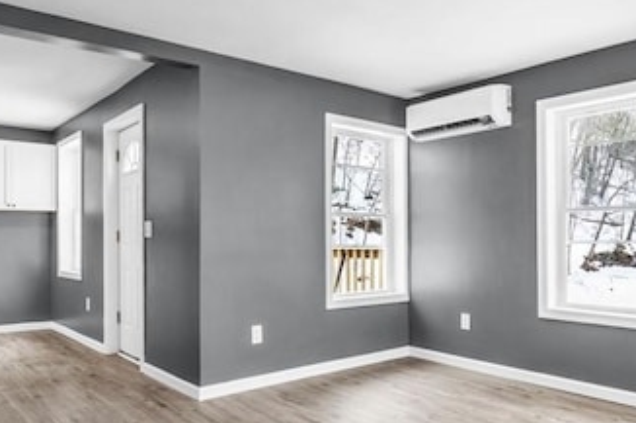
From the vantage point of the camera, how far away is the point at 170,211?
4.25m

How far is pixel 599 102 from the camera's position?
374cm

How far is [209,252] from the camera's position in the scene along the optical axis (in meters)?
3.90

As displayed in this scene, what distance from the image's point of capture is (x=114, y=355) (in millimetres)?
5244

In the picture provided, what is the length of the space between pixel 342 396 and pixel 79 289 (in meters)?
3.55

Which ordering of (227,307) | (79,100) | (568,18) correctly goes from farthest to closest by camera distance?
(79,100), (227,307), (568,18)

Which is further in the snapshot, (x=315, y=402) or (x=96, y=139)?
(x=96, y=139)

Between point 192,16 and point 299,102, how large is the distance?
1298 millimetres

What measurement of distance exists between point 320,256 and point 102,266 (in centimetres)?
231

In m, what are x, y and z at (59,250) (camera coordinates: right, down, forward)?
(-2.98, 0.47, 6.68)

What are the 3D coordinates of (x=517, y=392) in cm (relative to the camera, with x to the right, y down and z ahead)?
(140, 127, 380)

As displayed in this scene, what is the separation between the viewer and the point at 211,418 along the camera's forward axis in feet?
11.2

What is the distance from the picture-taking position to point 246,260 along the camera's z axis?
13.4ft

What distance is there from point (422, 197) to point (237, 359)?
2159 millimetres

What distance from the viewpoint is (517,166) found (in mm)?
4196

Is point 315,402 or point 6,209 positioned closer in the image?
point 315,402

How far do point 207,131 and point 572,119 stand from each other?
8.50 feet

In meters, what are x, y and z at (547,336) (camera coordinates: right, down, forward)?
(1.67, 0.91, 3.95)

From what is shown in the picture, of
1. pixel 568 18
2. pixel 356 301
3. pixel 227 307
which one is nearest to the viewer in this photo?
pixel 568 18

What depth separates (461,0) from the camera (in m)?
3.04

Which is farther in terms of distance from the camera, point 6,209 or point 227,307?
point 6,209

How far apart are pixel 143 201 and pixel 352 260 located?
5.99 ft

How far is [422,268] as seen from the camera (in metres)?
4.96
